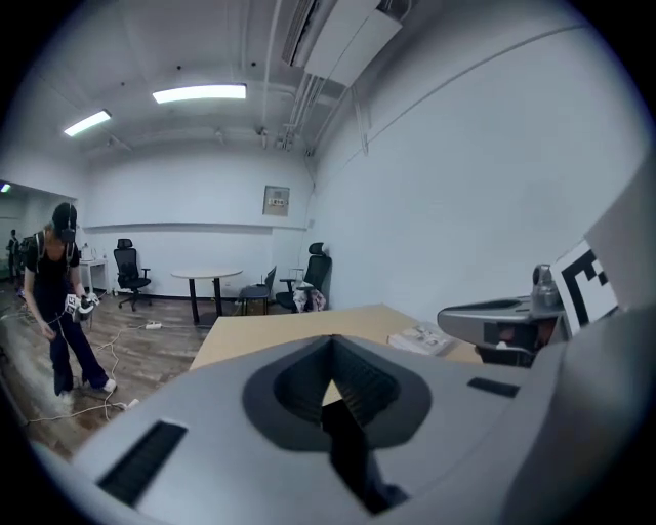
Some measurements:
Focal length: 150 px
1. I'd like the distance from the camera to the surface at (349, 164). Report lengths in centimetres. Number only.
162.2
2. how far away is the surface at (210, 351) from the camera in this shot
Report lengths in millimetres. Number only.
406
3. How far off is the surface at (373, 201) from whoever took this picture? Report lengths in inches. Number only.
47.9
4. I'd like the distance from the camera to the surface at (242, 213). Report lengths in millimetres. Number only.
2543
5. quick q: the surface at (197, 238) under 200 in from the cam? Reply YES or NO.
YES
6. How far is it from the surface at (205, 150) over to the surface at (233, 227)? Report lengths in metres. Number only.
1.635
